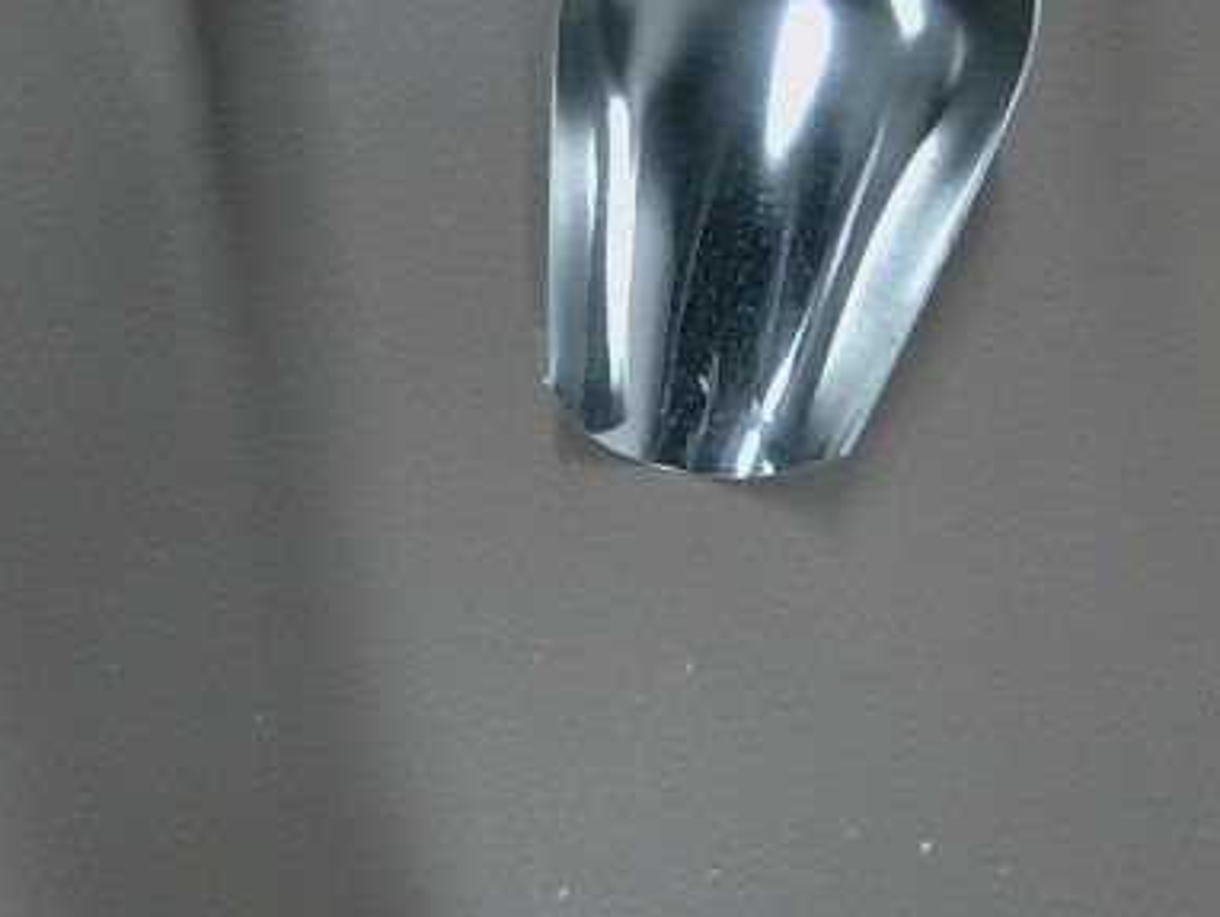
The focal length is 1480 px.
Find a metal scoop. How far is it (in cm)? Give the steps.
Pixel: (796, 7)
Endpoints: (559, 22), (989, 165)
Apparent size = √((989 − 559)² + (165 − 22)²) = 453 px
True size ≈ 9.6 cm
Depth = focal length × true size / apparent size = 1480 × 9.6 / 453 = 31.4 cm
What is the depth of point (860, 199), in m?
0.316
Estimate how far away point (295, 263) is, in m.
0.345
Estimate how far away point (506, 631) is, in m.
0.347
